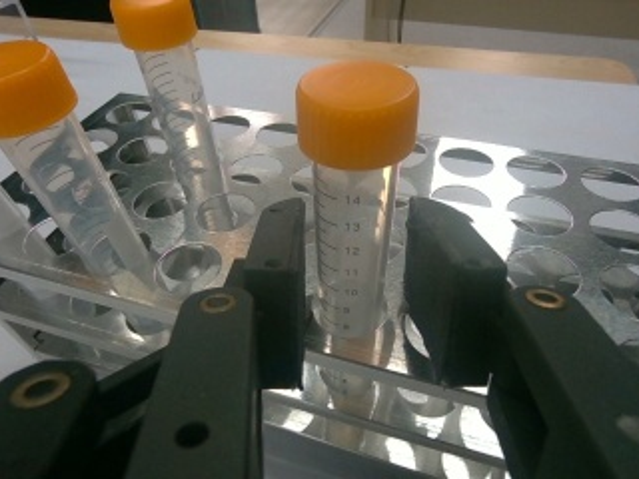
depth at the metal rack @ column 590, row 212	129 millimetres
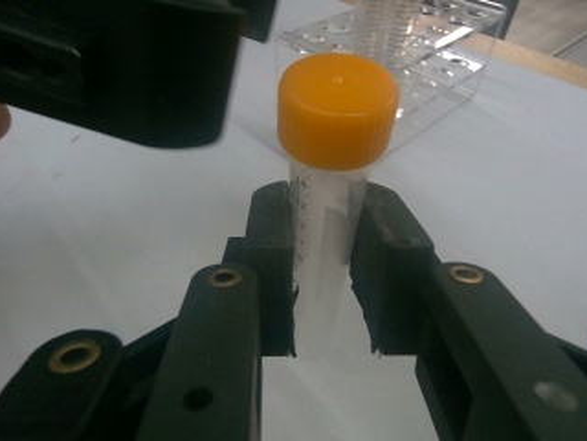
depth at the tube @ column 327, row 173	68 millimetres
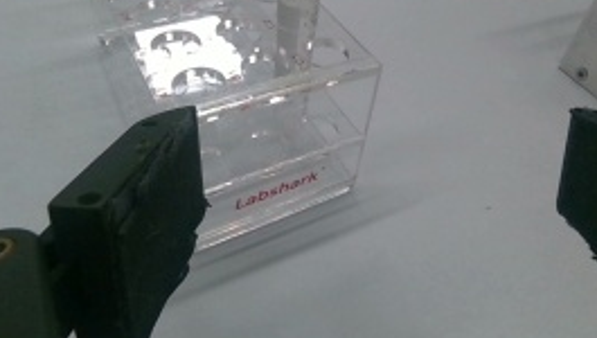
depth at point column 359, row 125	193 millimetres
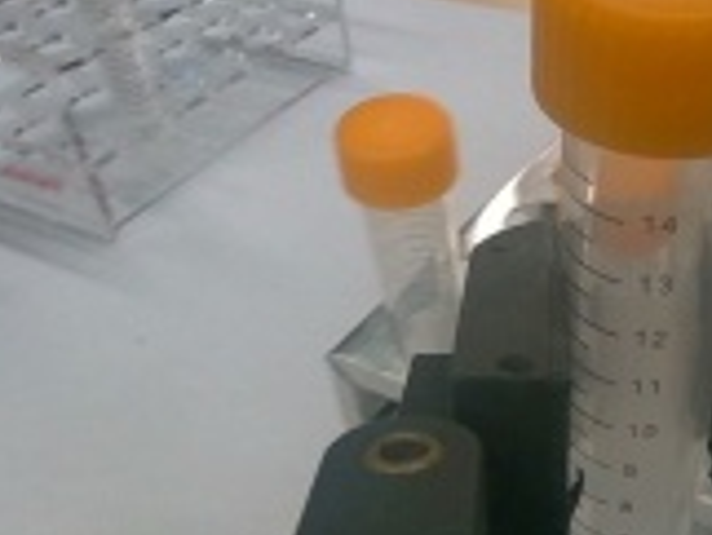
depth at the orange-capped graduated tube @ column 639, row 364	80 millimetres
